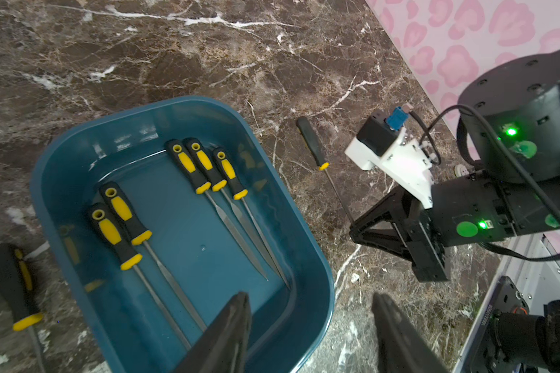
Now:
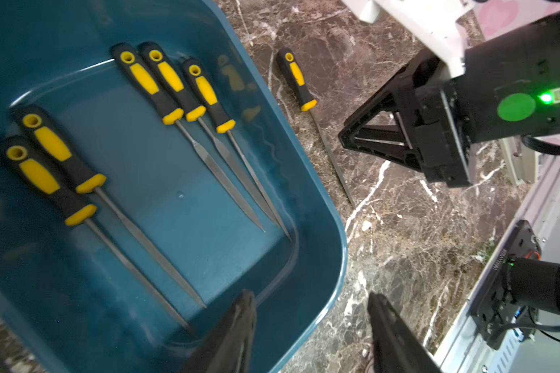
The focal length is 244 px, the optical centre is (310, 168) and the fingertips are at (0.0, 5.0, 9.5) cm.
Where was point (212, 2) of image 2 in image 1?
[236, 112]
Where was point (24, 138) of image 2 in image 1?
[104, 204]
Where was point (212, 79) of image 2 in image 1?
[232, 160]
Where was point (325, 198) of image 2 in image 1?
[317, 251]
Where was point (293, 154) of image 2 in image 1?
[291, 215]
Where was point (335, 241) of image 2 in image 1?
[325, 286]
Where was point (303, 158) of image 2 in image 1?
[299, 219]
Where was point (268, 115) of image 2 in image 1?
[272, 185]
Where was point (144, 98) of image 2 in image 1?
[184, 175]
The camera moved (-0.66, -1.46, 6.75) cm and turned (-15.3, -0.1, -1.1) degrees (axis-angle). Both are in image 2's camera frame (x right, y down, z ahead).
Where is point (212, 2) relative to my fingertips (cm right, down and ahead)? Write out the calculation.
Same point in image 1: (236, 112)
Lens distortion: small, but non-square pixels can throw off triangulation
Depth ≈ 16.3 cm
Right of the camera ≈ -6.6 cm
Down from the camera ≈ -10.4 cm
Offset = (right, down, depth) - fingertips = (-6.6, -10.4, 16.3) - (0.0, 5.0, 9.5) = (-6.6, -15.4, 6.8) cm
Between the fingers? no
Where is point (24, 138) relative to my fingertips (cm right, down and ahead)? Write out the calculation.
Same point in image 1: (104, 204)
Lens distortion: small
With the camera's turn undone = (104, 204) rotated by (15.3, 0.1, 1.1) degrees = (105, 134)
Disparity in x = 105 - 24 = 81 px
Pixels from centre = 105 - 310 = -205 px
Depth = (focal length · move right - pixels from centre · move ahead) / disparity = (244 · (-0.66) - (-205) · 6.75) / 81 = (-161.04 - (-1383.75)) / 81 = 1222.71 / 81 = 15.1 cm
Right of the camera = (x - centre x) · depth / focal length = (24 - 310) · 15.1 / 244 = -17.7 cm
Down from the camera = (y - centre y) · depth / focal length = (138 - 168) · 15.1 / 244 = -1.9 cm
Offset = (right, down, depth) - fingertips = (-17.7, -1.9, 15.1) - (0.0, 5.0, 9.5) = (-17.7, -6.9, 5.6) cm
Between the fingers? no
